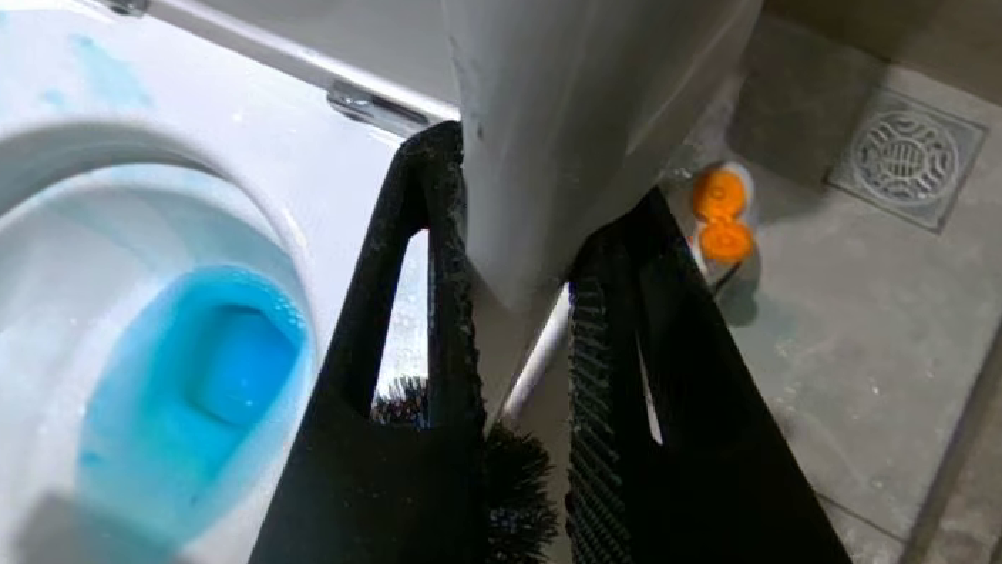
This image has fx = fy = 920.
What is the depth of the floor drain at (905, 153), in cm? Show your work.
True size: about 9.5 cm
Opposite edges: (855, 130), (962, 180)
Size in pixels = sqrt((962 - 855)^2 + (180 - 130)^2) = 118 px
Distance = focal length * true size / size in pixels = 920 * 9.5 / 118 = 74.1 cm
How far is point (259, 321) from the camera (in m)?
0.635
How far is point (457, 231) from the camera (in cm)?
10.4
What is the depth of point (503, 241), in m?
0.098
